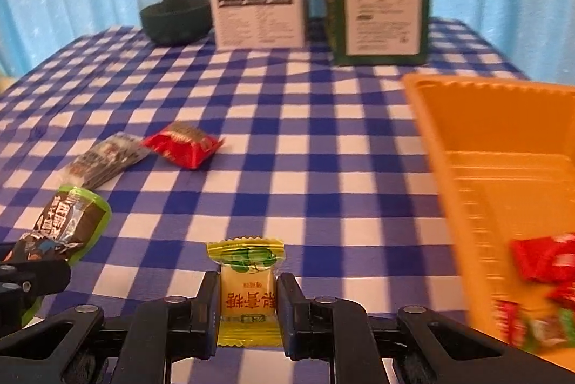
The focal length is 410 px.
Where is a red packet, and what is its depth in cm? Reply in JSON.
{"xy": [184, 144], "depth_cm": 34.5}
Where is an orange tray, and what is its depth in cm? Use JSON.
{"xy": [523, 159], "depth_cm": 31.2}
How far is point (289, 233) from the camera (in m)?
0.285
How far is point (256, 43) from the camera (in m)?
0.569
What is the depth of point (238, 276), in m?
0.140
